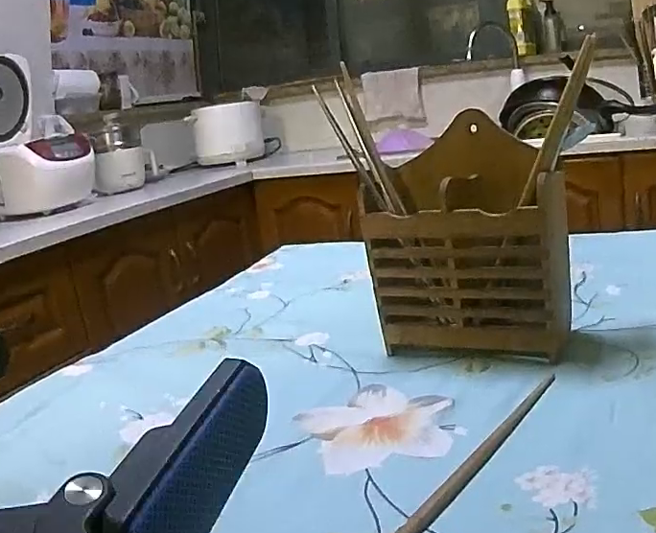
(1) Could you check which is nearer to the camera, the slatted wooden utensil holder near (465,285) or the single wooden chopstick near (437,495)?
Solution: The single wooden chopstick
(2) What distance separates the point at (279,237) from the camera?
Solution: 177.8 cm
(3) What's the depth to the point at (528,0)?
Solution: 179.3 cm
(4) Which is the more distant of the point at (302,135) and the point at (339,313)?
Solution: The point at (302,135)
(5) Is the point at (574,473) nearer the camera than the point at (207,173) is?
Solution: Yes
(6) How far do you reckon the slatted wooden utensil holder near (465,285) is from the single wooden chopstick near (437,495)?
Solution: 17.9 cm
(7) Give the depth of the point at (238,504) relative to the camera.
Solution: 31.3 cm
